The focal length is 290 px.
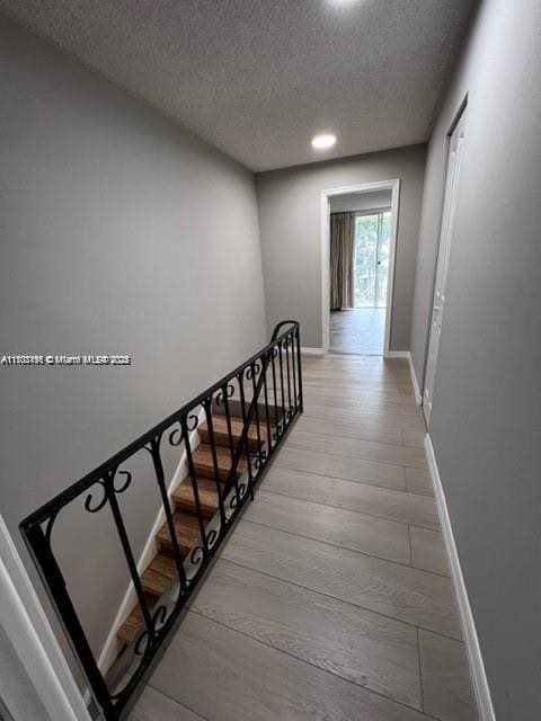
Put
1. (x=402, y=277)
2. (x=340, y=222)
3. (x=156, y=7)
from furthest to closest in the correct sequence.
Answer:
(x=340, y=222), (x=402, y=277), (x=156, y=7)

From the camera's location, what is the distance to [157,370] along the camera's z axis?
87.6 inches

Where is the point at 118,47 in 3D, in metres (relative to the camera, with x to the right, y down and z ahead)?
(-0.79, -1.63, 1.51)

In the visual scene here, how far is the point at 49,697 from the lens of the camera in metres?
0.60

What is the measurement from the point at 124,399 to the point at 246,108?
7.51 feet

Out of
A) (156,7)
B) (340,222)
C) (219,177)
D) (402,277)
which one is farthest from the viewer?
(340,222)

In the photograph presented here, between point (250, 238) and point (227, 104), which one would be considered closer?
point (227, 104)

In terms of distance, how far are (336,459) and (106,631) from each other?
1829 millimetres

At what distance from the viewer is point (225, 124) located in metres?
2.38

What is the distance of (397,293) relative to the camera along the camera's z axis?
11.9ft

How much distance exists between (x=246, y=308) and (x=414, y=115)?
7.77ft

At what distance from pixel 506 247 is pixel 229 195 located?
289 cm

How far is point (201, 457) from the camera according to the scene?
104 inches

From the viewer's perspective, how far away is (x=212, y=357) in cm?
293

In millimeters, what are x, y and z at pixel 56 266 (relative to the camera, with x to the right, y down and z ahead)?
(-1130, -498, 1527)

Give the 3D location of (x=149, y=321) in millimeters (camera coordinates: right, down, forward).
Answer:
(-891, -286, 2123)

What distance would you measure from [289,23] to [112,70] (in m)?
1.05

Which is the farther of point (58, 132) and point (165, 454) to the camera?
point (165, 454)

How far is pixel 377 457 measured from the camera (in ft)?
6.75

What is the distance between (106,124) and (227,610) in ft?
8.82

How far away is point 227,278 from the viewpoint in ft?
10.4

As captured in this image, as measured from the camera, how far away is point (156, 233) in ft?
7.09

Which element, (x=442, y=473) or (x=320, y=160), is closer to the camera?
(x=442, y=473)
